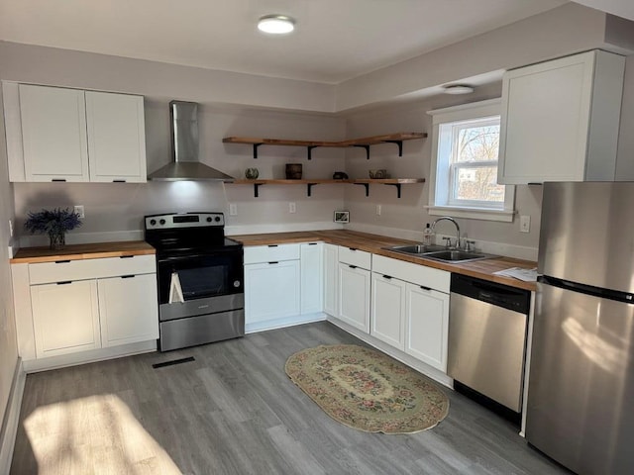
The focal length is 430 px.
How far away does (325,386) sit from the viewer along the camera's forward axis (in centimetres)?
299

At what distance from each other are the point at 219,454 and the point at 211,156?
2.78 meters

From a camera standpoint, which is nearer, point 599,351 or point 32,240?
point 599,351

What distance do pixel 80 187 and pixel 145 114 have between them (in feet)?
2.77

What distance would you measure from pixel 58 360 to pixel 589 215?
3.61 meters

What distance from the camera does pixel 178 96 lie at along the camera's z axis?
370 cm

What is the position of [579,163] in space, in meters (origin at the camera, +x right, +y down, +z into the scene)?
(1.43, -0.40, 2.36)

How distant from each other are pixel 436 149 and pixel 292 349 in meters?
2.11

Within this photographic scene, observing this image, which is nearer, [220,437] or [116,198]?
[220,437]

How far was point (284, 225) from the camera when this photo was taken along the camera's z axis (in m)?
4.68

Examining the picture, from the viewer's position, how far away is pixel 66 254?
3.16m

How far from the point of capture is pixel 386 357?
137 inches

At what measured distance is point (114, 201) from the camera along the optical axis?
379 centimetres

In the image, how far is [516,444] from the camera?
93.7 inches

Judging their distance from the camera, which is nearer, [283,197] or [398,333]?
[398,333]

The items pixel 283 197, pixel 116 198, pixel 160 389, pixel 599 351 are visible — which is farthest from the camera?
pixel 283 197

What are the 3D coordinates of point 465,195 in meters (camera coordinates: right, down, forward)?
(1.24, -0.35, 3.62)

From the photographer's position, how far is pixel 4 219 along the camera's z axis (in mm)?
2873

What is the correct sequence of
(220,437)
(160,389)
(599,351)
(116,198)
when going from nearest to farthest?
(599,351) → (220,437) → (160,389) → (116,198)

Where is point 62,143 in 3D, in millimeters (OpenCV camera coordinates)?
(-1927, -710, 3275)

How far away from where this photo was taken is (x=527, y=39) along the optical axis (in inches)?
101

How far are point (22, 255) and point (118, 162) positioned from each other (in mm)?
977

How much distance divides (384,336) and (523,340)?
50.0 inches
